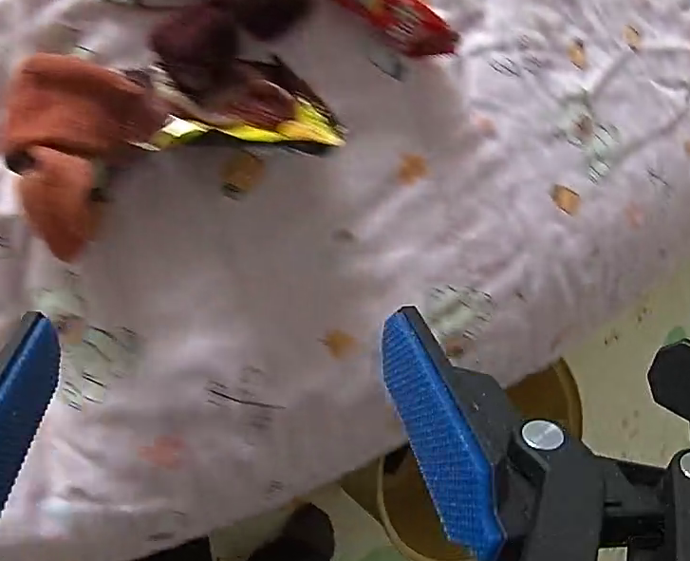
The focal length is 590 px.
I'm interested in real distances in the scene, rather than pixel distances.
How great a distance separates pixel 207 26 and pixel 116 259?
10.8cm

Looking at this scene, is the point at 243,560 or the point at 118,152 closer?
the point at 118,152

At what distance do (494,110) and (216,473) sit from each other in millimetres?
241

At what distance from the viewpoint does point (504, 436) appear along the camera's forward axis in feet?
0.300

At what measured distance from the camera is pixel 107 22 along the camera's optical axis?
0.239m

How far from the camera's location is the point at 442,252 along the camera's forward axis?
0.303 metres

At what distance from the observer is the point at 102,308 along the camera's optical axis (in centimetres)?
23.4

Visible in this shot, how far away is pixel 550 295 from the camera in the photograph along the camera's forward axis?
13.14 inches

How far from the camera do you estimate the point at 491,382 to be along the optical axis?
0.105 meters

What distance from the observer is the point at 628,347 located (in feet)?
3.516

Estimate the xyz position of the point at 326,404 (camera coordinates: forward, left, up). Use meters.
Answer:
(0.276, 0.007, -0.059)

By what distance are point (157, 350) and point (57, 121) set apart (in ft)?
0.347

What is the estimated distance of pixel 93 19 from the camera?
0.774 ft

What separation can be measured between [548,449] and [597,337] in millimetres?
1057

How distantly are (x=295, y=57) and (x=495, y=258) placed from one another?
151 millimetres

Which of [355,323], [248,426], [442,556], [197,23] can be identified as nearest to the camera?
[197,23]

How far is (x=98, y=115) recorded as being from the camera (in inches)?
8.12

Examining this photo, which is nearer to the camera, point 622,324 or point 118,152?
point 118,152

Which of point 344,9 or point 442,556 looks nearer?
point 344,9

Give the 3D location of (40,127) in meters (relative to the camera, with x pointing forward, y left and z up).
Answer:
(0.194, 0.115, 0.056)

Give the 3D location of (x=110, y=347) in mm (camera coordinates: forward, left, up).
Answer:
(235, 98, -31)

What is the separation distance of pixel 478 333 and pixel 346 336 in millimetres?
81

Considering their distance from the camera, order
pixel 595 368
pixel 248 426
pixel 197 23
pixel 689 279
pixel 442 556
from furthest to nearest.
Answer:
1. pixel 689 279
2. pixel 595 368
3. pixel 442 556
4. pixel 248 426
5. pixel 197 23
